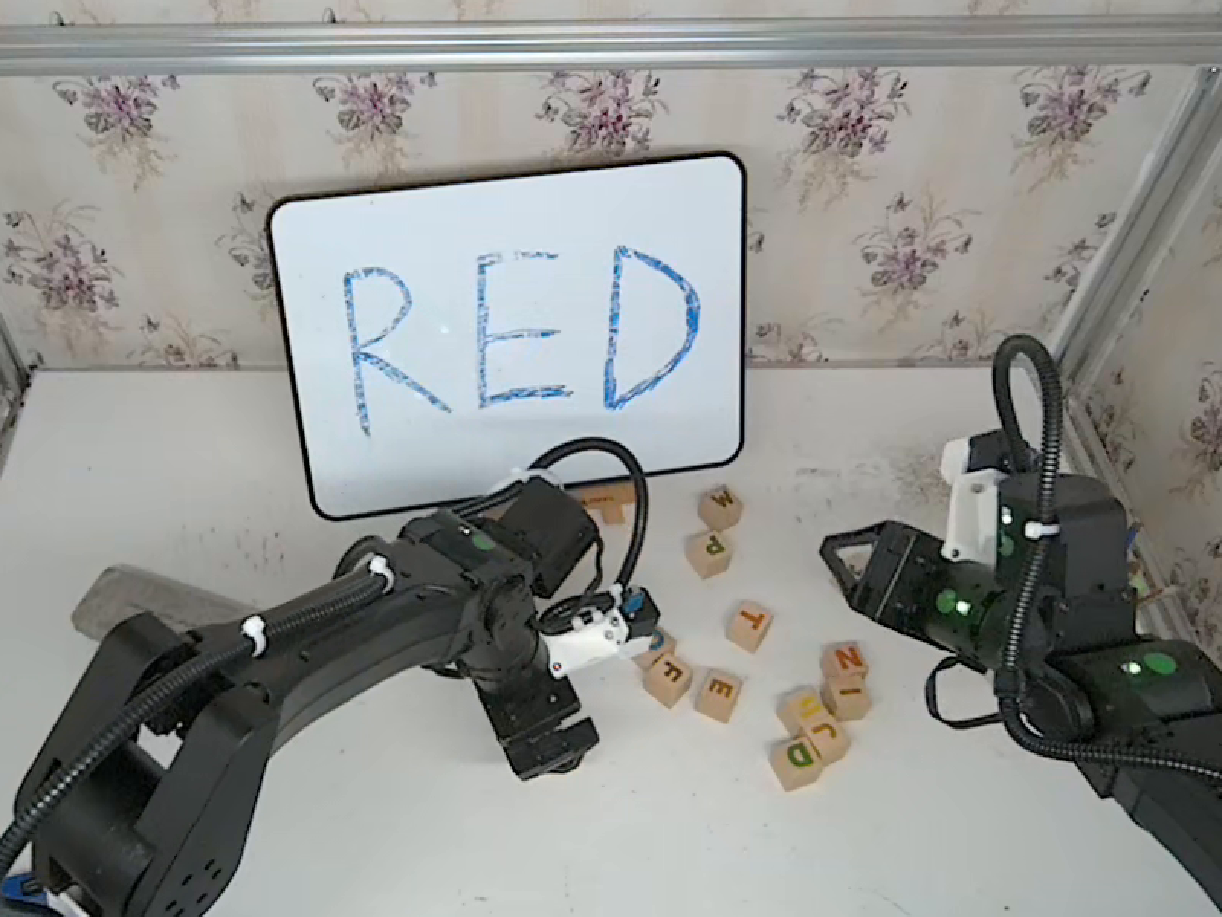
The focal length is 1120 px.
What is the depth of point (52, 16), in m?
0.959
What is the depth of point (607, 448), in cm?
80.9
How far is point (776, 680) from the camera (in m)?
0.992
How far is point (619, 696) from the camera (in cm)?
97.6
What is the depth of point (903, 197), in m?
1.122
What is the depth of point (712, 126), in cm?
105.8
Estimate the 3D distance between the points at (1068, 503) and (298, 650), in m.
0.416
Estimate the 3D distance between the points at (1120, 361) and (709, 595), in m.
0.554
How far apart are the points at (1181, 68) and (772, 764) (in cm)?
73.1
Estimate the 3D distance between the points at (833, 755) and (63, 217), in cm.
88.6
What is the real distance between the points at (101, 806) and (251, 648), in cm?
9.5
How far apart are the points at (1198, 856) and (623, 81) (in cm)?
77.7
